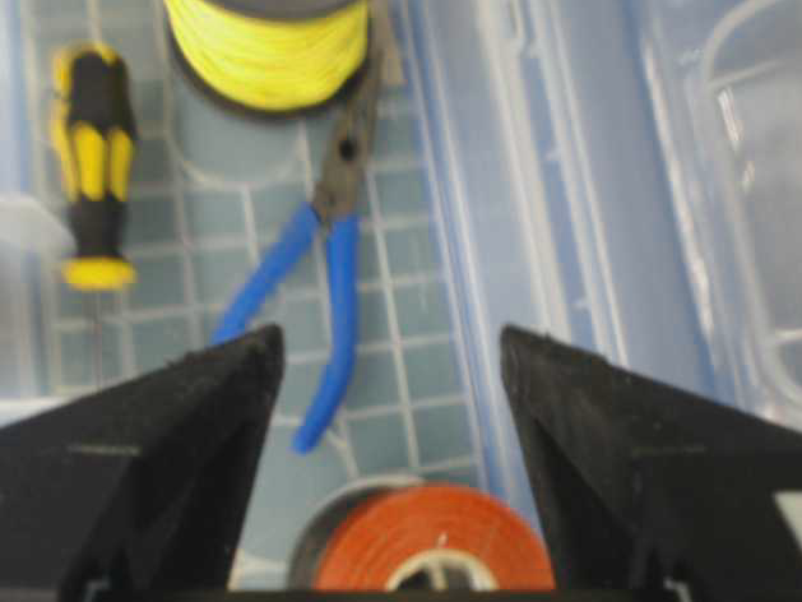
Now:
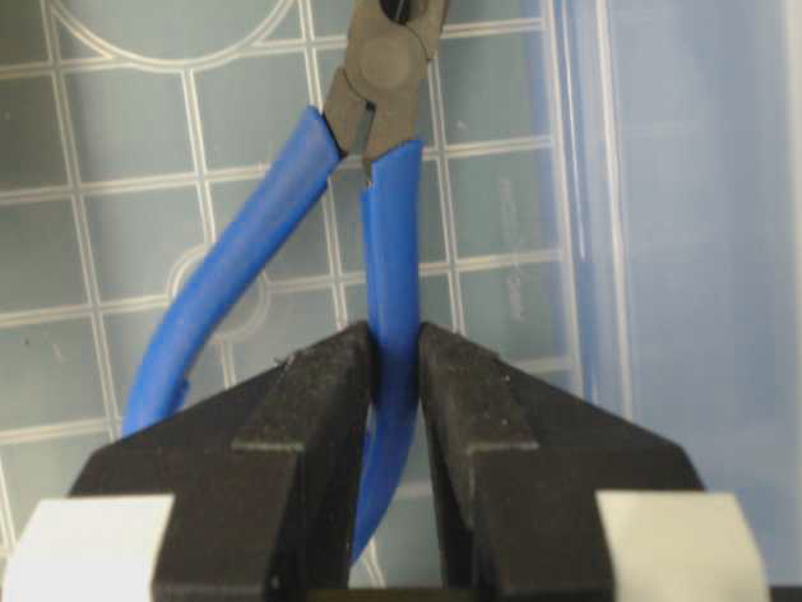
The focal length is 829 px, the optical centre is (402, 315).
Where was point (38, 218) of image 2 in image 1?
[165, 263]
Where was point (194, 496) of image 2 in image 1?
on the gripper
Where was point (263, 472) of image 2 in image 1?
on the gripper
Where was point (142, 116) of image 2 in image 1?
[222, 212]
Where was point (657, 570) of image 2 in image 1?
on the gripper
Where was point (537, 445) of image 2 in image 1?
on the gripper
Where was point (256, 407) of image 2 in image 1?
on the gripper
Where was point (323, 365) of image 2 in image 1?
on the gripper
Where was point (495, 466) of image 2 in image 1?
on the gripper
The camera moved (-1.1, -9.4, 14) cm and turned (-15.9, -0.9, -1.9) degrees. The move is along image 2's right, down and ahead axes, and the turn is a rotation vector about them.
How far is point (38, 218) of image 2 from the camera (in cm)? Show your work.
Match in image 1: (165, 263)
Lens distortion: small
Corrected for the turn = (165, 263) rotated by (15.9, 0.9, 1.9) degrees = (171, 14)
Shift in y = 14 - 218 = -204 px
Pixels from centre = 14 - 315 = -301 px
Depth = (focal length × move down - pixels from centre × move ahead) / shift = (829 × (-9.4) - (-301) × 14) / (-204) = (-7792.6 - (-4214)) / (-204) = -3578.6 / (-204) = 17.5 cm
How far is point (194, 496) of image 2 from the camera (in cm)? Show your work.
Match in image 1: it moves with the camera, so can't triangulate
Depth by eye ≈ 8.0 cm
